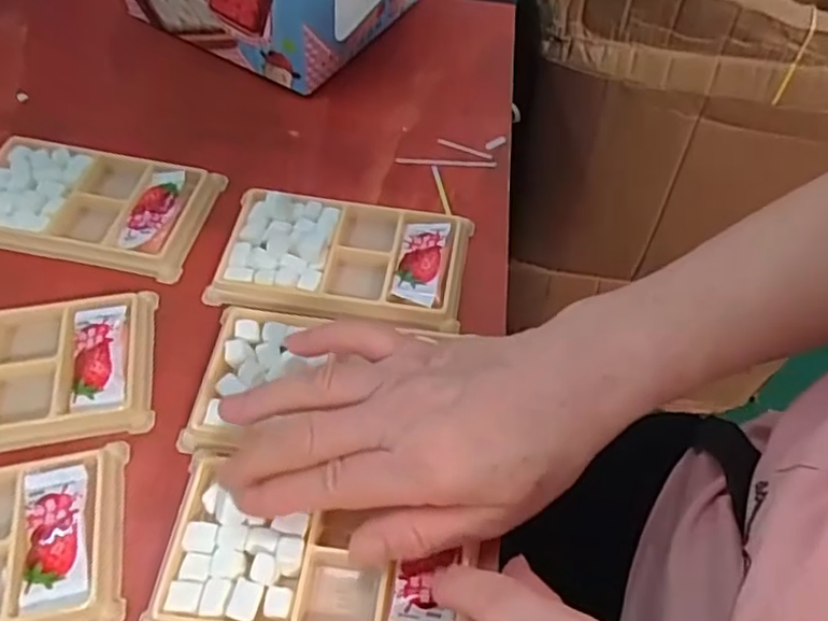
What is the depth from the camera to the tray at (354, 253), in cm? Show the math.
Edge pixels: (225, 247), (462, 276)
True size parallel to the image plane ≈ 13.6 cm
Size in the image = √((462 - 225)² + (276 - 247)²) = 239 px
Focal length ≈ 700 px
Distance = focal length · true size / size in the image = 700 · 13.6 / 239 = 39.8 cm
